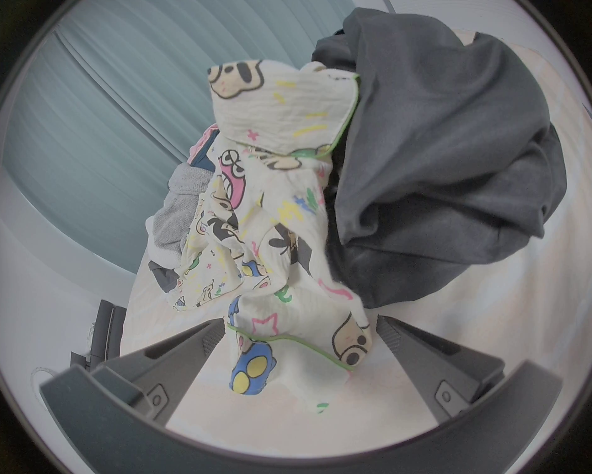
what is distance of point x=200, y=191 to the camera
22.3cm

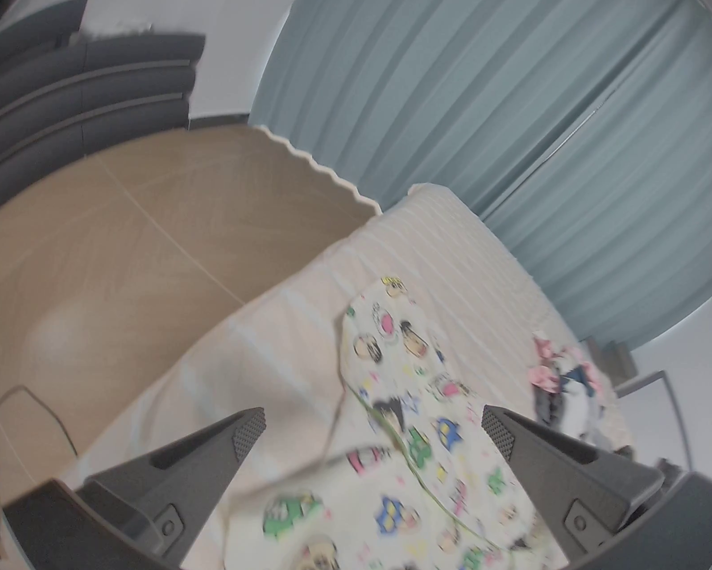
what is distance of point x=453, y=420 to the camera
26.9cm

